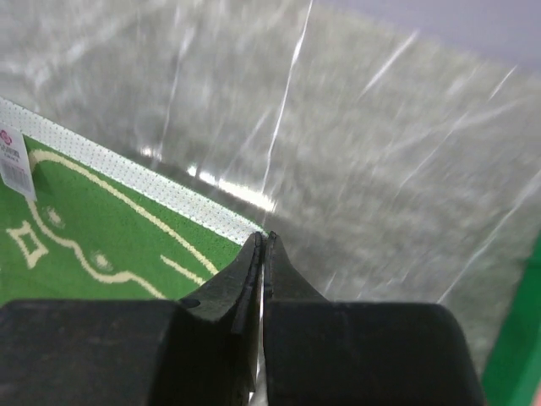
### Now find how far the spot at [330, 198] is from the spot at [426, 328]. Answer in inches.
9.5

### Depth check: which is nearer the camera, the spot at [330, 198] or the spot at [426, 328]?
spot at [426, 328]

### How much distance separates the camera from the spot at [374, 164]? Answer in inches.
10.6

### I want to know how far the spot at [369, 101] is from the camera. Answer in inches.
10.7

